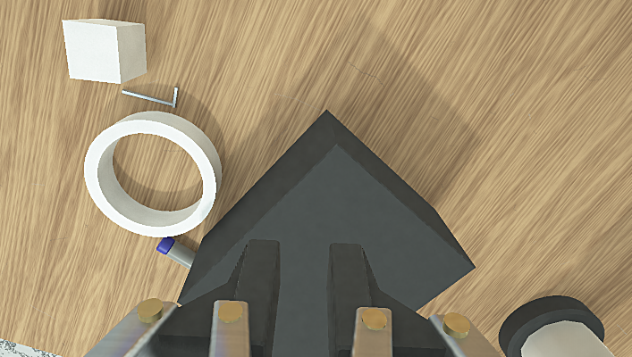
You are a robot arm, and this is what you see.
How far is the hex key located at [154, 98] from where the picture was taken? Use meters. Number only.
0.256
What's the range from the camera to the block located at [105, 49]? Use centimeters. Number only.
20.4
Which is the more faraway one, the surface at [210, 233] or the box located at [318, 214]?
surface at [210, 233]
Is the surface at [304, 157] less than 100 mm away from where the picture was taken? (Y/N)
N
